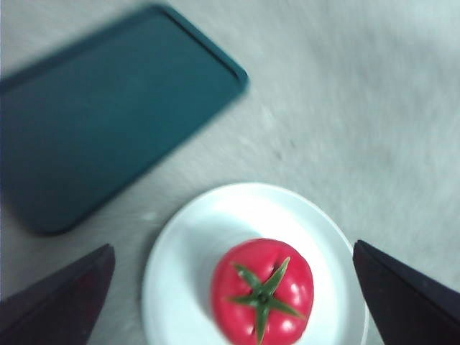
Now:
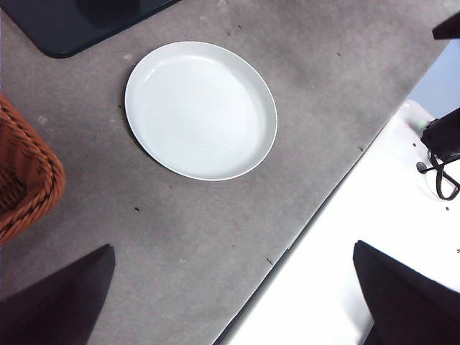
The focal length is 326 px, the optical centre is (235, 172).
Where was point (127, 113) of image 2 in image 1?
[147, 322]
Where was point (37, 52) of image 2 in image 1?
[26, 231]
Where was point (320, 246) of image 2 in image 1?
out of view
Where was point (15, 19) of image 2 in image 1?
out of view
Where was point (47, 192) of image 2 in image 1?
out of view
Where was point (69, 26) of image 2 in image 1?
[70, 187]
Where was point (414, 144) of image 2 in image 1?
out of view
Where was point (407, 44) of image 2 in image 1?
out of view
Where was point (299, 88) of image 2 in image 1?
[383, 221]
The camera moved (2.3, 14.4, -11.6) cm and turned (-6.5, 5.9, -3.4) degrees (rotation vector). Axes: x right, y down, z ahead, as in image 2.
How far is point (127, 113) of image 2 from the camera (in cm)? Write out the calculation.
Match in image 1: (147, 322)
Lens distortion: small
Corrected for the turn = (147, 322) rotated by (6.5, -5.9, 3.4) degrees = (107, 277)
Disparity in y = 277 − 113 = 164 px
Pixels from centre = 277 − 172 = 105 px
Depth = (focal length × move down − pixels from centre × move ahead) ÷ disparity = (326 × 14.4 − 105 × (-11.6)) ÷ 164 = (4694.4 − (-1218)) ÷ 164 = 5912.4 ÷ 164 = 36.1 cm
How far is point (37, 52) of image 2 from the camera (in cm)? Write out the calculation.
Match in image 1: (26, 231)
Lens distortion: small
Corrected for the turn = (26, 231) rotated by (6.5, -5.9, 3.4) degrees = (-24, 182)
Disparity in y = 182 − 52 = 130 px
Pixels from centre = 182 − 172 = 10 px
Depth = (focal length × move down − pixels from centre × move ahead) ÷ disparity = (326 × 14.4 − 10 × (-11.6)) ÷ 130 = (4694.4 − (-116)) ÷ 130 = 4810.4 ÷ 130 = 37.0 cm
